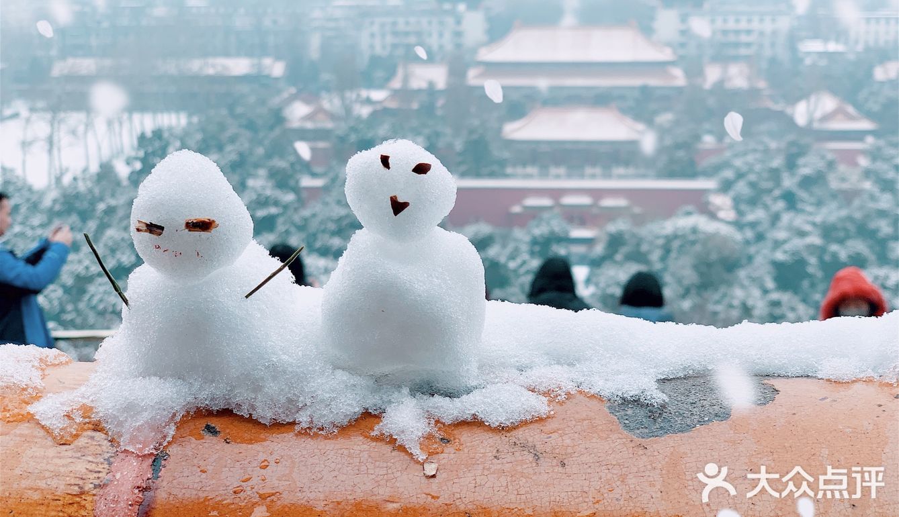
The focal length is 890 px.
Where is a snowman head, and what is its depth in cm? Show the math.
Location: (189, 219)
Opposite edges: (172, 153), (204, 277)
Size in the image = √((204 − 172)² + (277 − 153)²) = 128 px
True size ≈ 10.2 cm
Depth = focal length × true size / size in the image = 890 × 10.2 / 128 = 70.9 cm
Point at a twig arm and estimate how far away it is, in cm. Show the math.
Location: (106, 270)
Opposite edges: (84, 233), (127, 305)
Size in the image = √((127 − 84)² + (305 − 233)²) = 84 px
True size ≈ 6.8 cm
Depth = focal length × true size / size in the image = 890 × 6.8 / 84 = 72.0 cm
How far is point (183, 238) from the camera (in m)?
0.706
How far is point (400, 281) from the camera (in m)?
0.737
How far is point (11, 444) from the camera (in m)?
0.699
